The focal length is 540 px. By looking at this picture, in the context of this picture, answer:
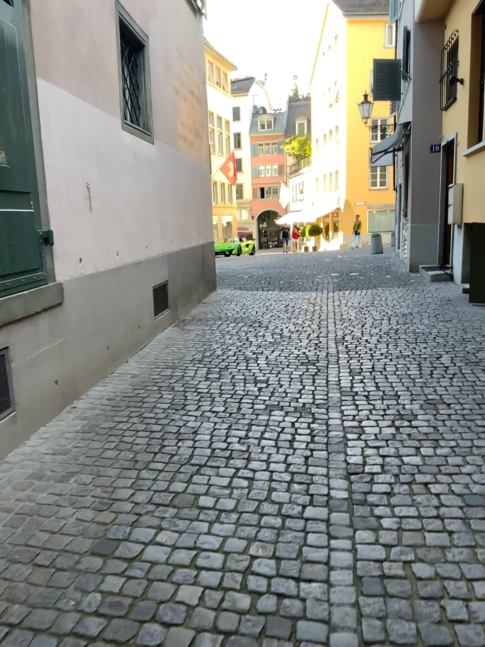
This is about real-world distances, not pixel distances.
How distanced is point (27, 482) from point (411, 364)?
3.20 m

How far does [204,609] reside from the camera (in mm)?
1798

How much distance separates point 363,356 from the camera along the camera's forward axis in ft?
16.1

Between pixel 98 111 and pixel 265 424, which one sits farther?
pixel 98 111

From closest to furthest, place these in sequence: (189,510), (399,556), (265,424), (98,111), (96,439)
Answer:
1. (399,556)
2. (189,510)
3. (96,439)
4. (265,424)
5. (98,111)

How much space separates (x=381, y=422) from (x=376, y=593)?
5.26 feet

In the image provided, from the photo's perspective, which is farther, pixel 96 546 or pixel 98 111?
pixel 98 111

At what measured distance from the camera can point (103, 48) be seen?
466 centimetres

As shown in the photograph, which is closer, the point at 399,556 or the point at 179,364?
the point at 399,556

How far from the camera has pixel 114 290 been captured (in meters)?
4.78

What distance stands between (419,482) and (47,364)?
2332mm

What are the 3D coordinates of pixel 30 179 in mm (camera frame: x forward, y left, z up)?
(3125, 1225, 794)

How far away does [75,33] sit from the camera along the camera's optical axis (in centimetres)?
402

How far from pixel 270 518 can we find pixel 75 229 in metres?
2.60

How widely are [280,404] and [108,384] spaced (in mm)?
1391

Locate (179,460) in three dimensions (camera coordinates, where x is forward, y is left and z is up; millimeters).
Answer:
(2906, 335, -774)

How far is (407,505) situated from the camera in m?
2.39

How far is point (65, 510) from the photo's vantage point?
2396 millimetres

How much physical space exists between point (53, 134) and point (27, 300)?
1.20 m

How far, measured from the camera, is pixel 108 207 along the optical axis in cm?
470

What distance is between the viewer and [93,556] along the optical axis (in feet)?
6.82

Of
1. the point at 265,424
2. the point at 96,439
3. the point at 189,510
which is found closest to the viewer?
the point at 189,510

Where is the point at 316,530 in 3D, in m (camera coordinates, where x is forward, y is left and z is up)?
(2.24, -0.31, -0.89)
